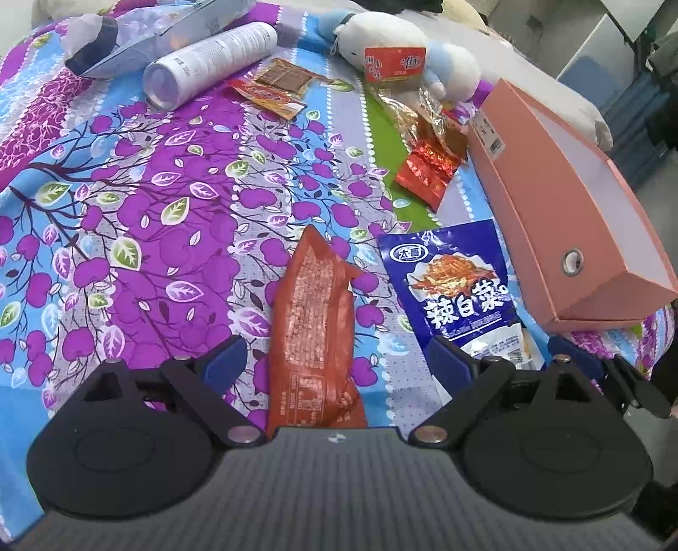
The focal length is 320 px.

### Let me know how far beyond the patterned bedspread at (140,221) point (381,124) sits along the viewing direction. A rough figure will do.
7 inches

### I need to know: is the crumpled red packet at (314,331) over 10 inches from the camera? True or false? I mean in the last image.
false

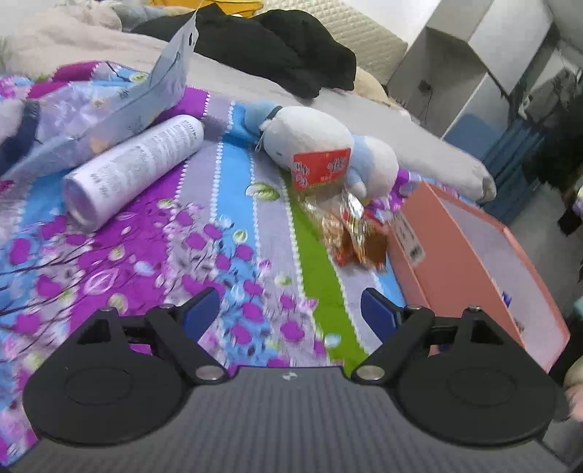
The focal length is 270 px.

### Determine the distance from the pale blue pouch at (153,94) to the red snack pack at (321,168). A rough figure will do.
9 inches

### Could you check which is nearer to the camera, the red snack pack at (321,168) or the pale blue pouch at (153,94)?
the pale blue pouch

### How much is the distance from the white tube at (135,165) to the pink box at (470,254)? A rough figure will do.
14 inches

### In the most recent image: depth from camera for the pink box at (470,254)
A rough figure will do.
10 inches

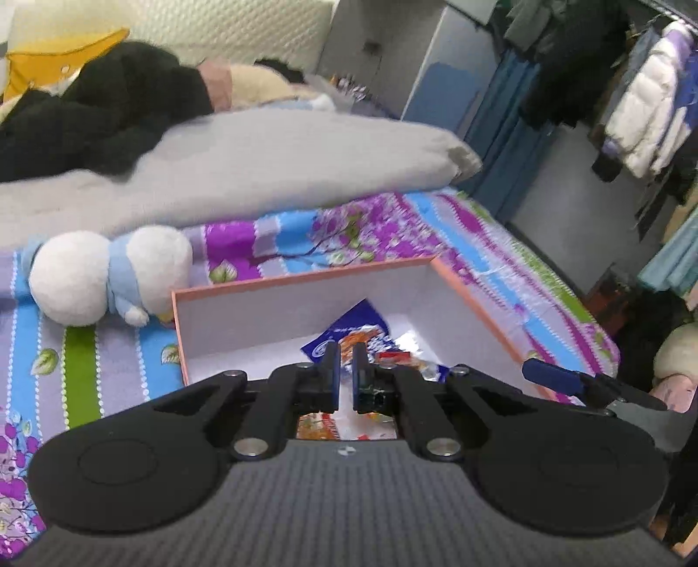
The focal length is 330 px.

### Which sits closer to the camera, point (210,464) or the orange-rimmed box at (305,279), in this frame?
point (210,464)

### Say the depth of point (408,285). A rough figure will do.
17 inches

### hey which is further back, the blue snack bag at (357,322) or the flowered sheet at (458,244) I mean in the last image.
the flowered sheet

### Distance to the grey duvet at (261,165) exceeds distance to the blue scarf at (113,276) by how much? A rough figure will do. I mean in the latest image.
12 inches

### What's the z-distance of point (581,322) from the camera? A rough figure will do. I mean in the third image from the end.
10 inches

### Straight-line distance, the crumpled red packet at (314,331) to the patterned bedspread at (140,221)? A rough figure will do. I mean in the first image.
5 inches

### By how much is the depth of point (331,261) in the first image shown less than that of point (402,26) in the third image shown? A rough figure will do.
53 inches

